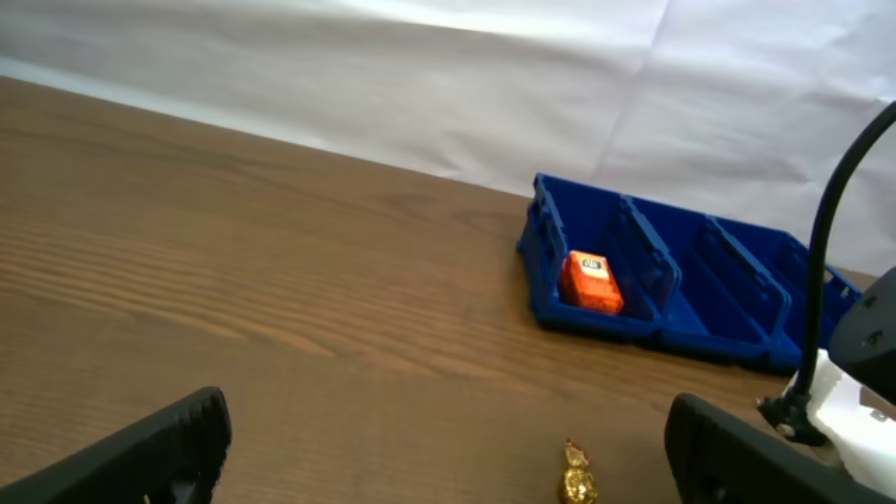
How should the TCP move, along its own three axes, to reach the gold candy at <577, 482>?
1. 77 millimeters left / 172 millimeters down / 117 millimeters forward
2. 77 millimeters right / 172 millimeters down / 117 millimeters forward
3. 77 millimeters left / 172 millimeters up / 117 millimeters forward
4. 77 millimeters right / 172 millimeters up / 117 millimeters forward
2
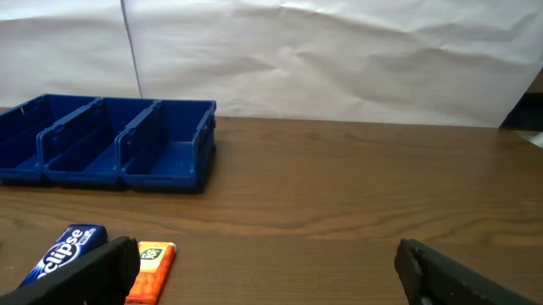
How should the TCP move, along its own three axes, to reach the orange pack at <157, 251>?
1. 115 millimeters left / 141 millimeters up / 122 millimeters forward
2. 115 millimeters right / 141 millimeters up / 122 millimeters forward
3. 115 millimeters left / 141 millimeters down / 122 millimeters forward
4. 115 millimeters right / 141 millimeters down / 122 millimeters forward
3
